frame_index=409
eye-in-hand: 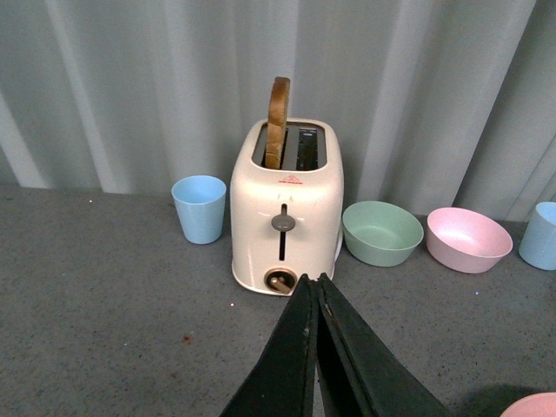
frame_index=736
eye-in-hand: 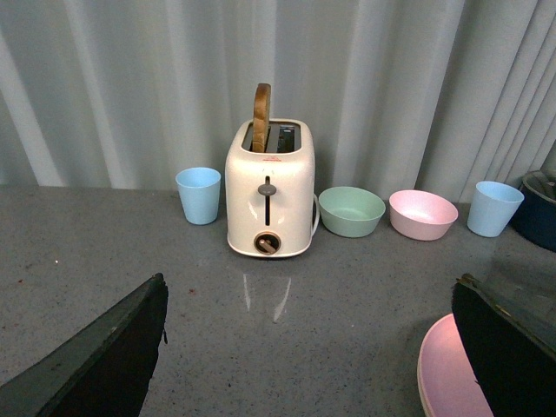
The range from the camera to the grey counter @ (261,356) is 15.6 inches.
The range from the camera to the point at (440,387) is 14.1 inches.
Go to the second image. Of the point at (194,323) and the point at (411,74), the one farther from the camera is the point at (411,74).
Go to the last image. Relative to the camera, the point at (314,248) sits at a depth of 23.0 inches.
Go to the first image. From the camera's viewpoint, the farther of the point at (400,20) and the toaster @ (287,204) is the point at (400,20).
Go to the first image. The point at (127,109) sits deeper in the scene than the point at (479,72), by 4.1 inches.
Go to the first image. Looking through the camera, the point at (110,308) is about 16.6 inches away.
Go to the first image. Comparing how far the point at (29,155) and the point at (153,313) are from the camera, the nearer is the point at (153,313).
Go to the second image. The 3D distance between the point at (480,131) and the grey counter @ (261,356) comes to 21.6 inches.
